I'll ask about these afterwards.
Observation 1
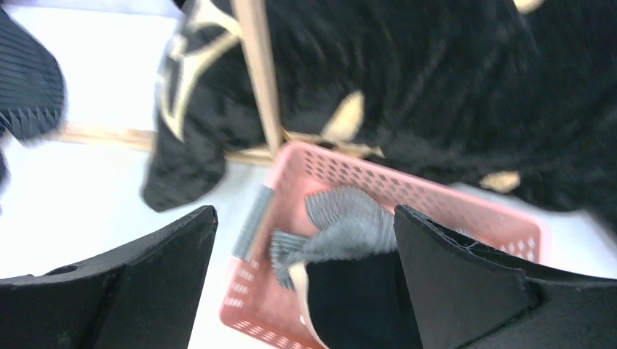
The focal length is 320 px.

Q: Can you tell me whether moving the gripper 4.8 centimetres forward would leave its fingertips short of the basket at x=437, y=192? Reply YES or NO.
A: YES.
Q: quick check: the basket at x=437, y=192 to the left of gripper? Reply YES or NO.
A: NO.
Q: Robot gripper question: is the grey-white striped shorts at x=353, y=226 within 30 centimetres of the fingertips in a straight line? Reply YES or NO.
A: YES.
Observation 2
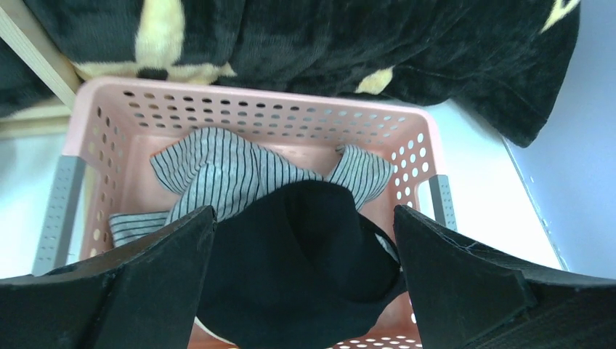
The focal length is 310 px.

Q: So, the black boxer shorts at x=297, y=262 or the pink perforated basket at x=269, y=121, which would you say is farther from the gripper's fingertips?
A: The pink perforated basket.
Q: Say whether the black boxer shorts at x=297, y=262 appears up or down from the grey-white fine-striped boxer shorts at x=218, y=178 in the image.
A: Down.
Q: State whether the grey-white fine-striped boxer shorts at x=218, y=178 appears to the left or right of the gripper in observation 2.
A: Left.
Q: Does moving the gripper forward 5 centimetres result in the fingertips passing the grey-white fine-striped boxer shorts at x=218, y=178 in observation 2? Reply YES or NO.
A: NO.
